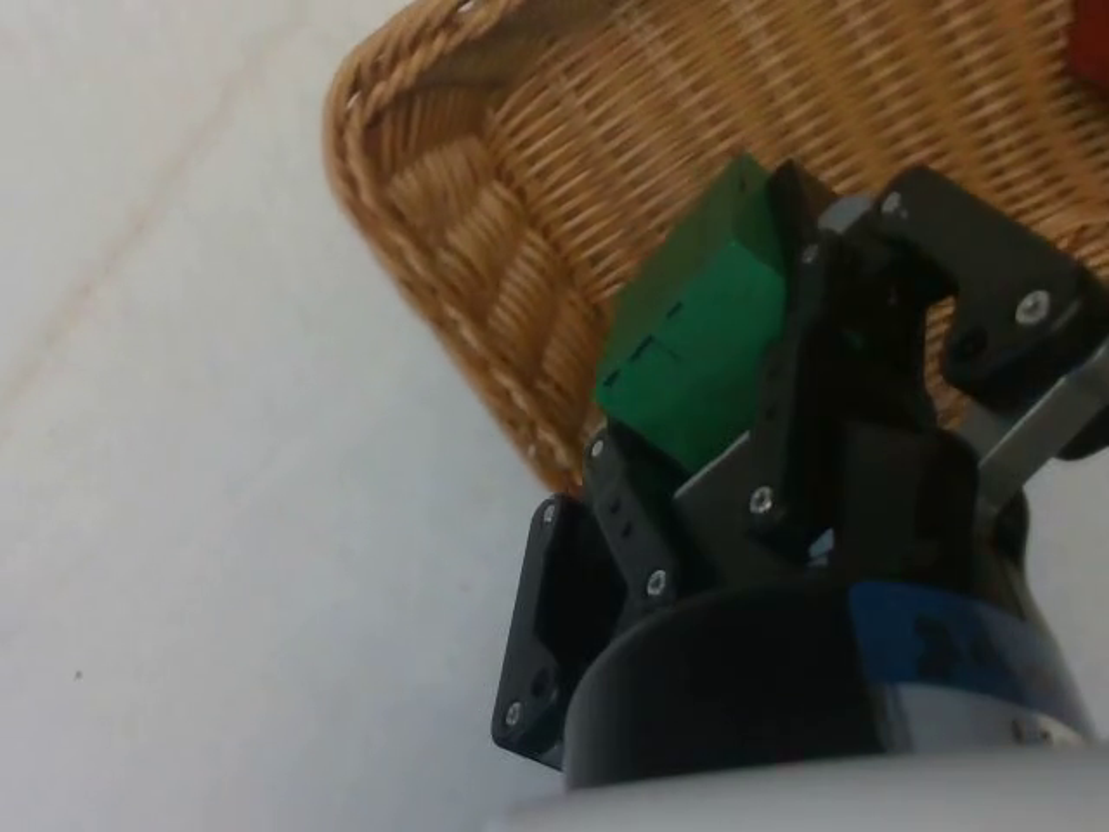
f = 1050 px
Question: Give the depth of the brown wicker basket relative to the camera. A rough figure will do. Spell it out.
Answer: Thirty-three centimetres

